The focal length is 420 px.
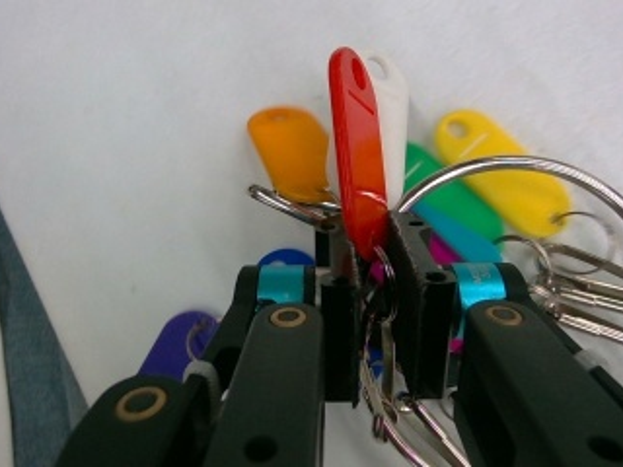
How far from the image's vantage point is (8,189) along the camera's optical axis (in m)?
0.15

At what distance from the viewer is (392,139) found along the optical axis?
0.10 metres

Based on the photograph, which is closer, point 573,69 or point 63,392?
point 573,69

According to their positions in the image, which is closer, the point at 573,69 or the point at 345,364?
the point at 345,364

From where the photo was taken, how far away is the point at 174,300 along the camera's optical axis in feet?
0.44

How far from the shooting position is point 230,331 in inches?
3.07

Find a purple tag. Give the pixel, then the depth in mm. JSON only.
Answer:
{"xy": [174, 341], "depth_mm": 129}

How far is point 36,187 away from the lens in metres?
0.15

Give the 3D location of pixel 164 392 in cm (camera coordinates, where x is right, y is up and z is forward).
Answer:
(-2.0, -2.2, 5.8)

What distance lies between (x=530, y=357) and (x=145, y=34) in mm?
159

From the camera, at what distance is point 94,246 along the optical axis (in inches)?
5.59

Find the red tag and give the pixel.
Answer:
(357, 137)

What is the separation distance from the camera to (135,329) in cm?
13.5

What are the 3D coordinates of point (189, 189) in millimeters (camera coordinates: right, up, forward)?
(-40, 14, 141)

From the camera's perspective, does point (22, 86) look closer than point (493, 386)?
No

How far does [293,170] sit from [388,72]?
0.140ft

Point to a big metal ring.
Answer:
(546, 164)

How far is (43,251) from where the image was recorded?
0.472ft

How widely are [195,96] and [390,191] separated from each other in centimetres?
8.5

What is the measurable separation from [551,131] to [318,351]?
0.11m
